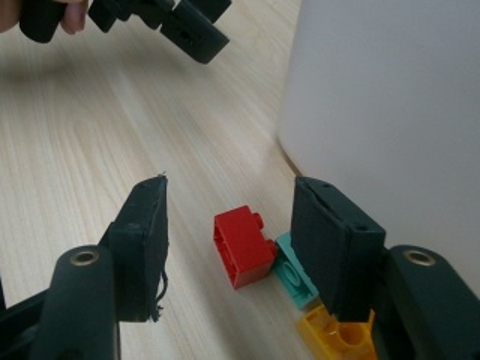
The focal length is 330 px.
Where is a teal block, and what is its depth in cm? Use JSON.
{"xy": [300, 288], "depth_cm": 16.5}
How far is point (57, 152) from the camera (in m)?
0.228
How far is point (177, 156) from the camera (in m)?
0.225
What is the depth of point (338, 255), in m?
0.073
